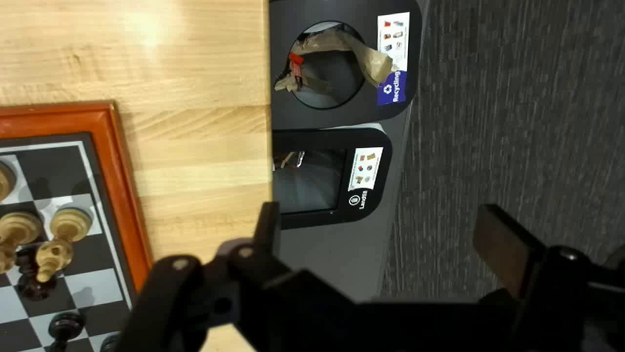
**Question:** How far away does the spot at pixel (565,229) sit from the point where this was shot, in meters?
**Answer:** ~2.259 m.

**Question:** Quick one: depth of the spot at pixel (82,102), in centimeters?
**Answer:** ~27.5 cm.

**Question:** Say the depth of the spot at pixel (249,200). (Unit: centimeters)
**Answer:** ~35.7 cm.

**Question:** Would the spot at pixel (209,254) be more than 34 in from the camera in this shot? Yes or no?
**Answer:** No.

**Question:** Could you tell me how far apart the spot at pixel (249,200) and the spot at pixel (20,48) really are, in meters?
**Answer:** ~0.210 m.

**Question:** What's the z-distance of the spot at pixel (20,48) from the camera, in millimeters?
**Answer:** ~250 mm.

